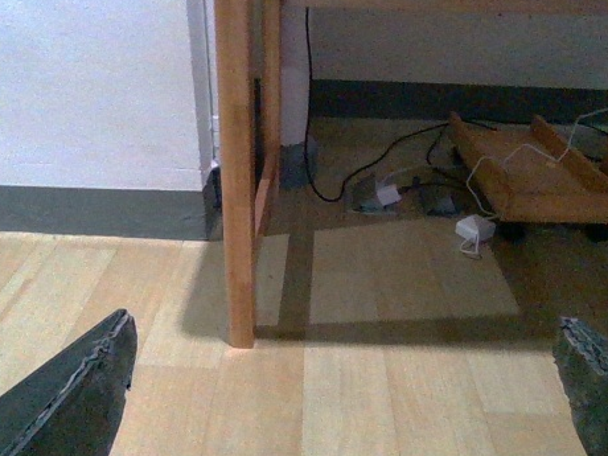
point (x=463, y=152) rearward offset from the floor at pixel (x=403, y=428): 25 in
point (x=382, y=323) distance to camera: 34 in
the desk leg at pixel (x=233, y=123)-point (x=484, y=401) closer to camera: The desk leg at pixel (x=233, y=123)
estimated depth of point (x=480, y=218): 43 in
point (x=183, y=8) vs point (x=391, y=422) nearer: Point (x=391, y=422)
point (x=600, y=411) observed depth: 3 in
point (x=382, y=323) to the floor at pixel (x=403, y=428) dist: 8 in
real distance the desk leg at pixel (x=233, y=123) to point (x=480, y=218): 26 in
